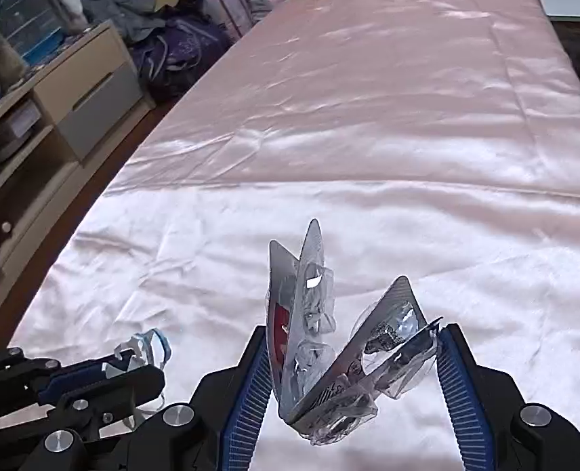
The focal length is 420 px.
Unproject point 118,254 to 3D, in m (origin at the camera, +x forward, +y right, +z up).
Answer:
(0.377, -0.165, -0.018)

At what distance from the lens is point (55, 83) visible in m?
1.321

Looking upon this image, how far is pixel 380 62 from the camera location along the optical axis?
0.462 m

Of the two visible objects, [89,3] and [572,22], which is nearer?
[572,22]

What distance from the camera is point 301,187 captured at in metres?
0.342

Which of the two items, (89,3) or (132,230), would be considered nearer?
(132,230)

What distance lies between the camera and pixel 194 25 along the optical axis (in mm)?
1769

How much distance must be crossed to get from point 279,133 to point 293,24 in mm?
379

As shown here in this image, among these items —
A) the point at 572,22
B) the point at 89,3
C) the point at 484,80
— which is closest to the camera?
the point at 484,80

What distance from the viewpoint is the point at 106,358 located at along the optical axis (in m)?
0.186

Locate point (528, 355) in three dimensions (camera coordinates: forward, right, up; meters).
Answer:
(0.187, 0.123, -0.064)

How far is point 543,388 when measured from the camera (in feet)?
0.566

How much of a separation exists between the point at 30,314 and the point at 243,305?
26.3cm

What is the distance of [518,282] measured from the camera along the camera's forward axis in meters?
0.217

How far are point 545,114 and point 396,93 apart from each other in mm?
155

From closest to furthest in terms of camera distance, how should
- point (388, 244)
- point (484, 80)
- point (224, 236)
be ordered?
1. point (388, 244)
2. point (224, 236)
3. point (484, 80)

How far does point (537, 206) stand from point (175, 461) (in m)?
0.266

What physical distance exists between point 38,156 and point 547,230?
5.786 feet

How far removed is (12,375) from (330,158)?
0.294m

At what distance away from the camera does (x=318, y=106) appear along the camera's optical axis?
433mm

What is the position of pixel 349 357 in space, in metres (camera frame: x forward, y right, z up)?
(0.100, 0.014, -0.030)

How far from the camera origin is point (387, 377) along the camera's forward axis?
0.102m
